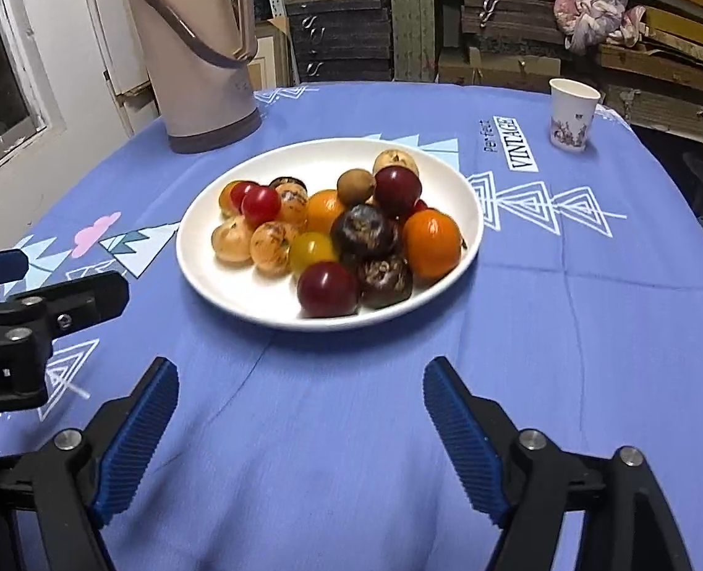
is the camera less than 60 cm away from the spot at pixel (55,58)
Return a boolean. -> False
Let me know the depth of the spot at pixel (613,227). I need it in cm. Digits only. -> 31.3
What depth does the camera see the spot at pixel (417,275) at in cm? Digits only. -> 25.7
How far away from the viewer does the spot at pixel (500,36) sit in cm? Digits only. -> 105.3
